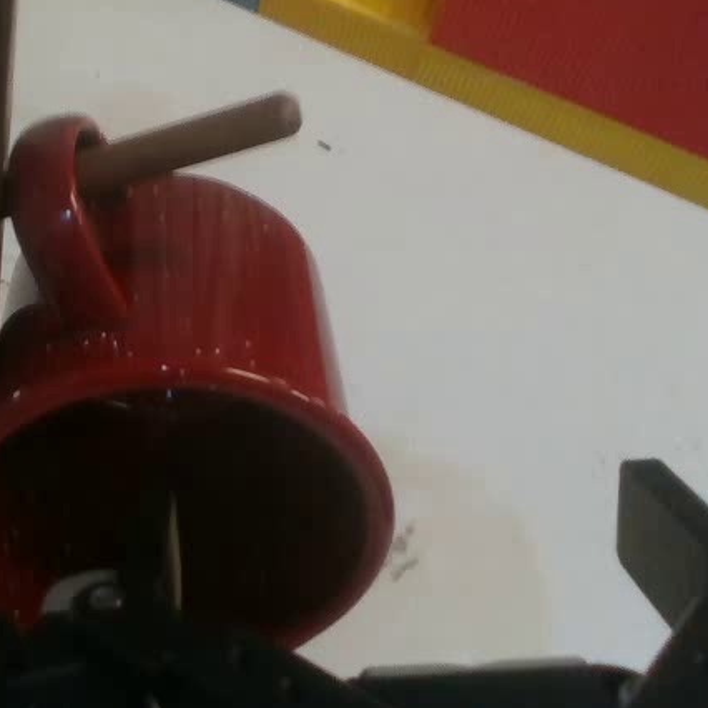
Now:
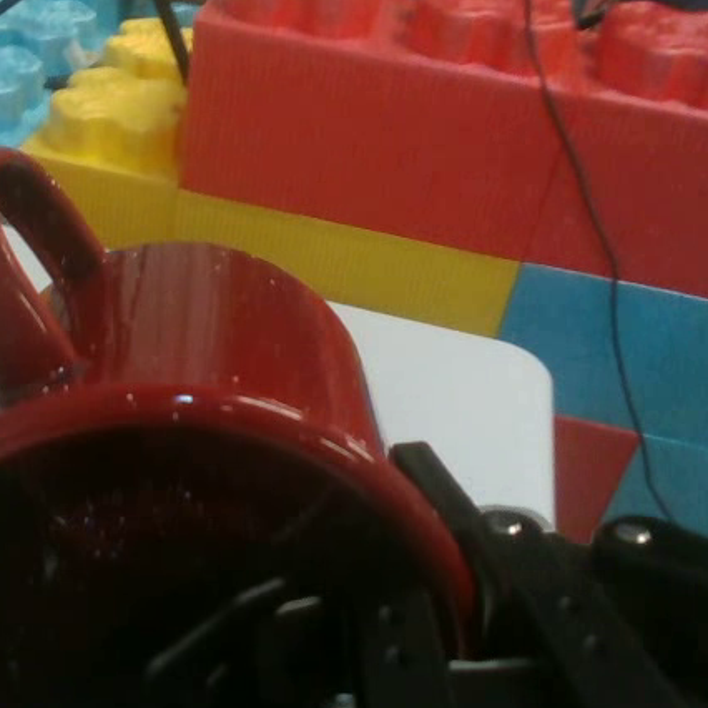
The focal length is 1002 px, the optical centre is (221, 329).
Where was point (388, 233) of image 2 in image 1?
[643, 131]
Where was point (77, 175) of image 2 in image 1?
[321, 8]
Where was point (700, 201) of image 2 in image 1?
out of view
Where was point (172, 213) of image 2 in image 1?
[412, 68]
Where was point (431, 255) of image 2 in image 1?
[684, 164]
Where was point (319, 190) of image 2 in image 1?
[582, 70]
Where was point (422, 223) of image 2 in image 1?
[686, 127]
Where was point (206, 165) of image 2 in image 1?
[465, 21]
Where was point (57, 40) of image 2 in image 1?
out of view
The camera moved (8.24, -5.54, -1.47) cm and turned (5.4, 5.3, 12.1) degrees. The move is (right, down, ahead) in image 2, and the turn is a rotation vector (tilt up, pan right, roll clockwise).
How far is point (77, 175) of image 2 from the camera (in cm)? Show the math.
Match in image 1: (321, 8)
Lens distortion: small
With the camera's turn undone = (321, 8) rotated by (-5.4, -5.3, -12.1) degrees = (170, 106)
Parallax in x = 170 - 77 = 93 px
Pixels from centre = 170 - 221 = -51 px
Depth = (focal length · move right - pixels from centre · move ahead) / parallax = (1002 · 8.24 - (-51) · (-1.47)) / 93 = (8256.48 - 74.97) / 93 = 8181.51 / 93 = 88.0 cm
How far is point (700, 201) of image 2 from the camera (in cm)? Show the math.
Match in image 1: out of view, so can't triangulate
Depth by eye ≈ 77.3 cm
